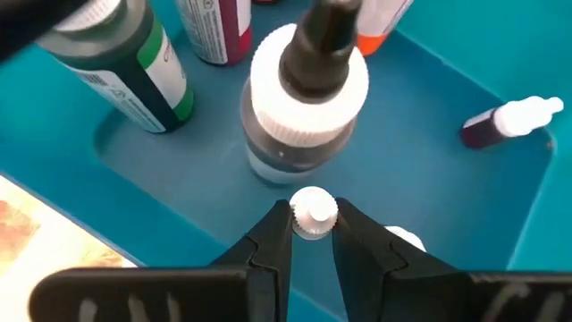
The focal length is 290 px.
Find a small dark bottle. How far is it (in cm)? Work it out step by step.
Location: (509, 121)
Opposite edges: (506, 103), (516, 136)
Apparent size = √((516 - 506)² + (136 - 103)²) = 34 px
True size ≈ 1.7 cm
Distance = focal length · true size / apparent size = 290 · 1.7 / 34 = 14.5 cm
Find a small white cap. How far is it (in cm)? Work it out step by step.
Location: (313, 202)
Opposite edges: (311, 186), (318, 238)
Apparent size = √((318 - 311)² + (238 - 186)²) = 52 px
True size ≈ 1.8 cm
Distance = focal length · true size / apparent size = 290 · 1.8 / 52 = 10.0 cm
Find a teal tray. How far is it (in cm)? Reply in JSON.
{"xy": [164, 192], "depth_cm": 15.2}
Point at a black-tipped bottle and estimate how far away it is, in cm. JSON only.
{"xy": [307, 85], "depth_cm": 6.4}
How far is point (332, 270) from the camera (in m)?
0.155
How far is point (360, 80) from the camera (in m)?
0.073
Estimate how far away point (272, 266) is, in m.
0.062
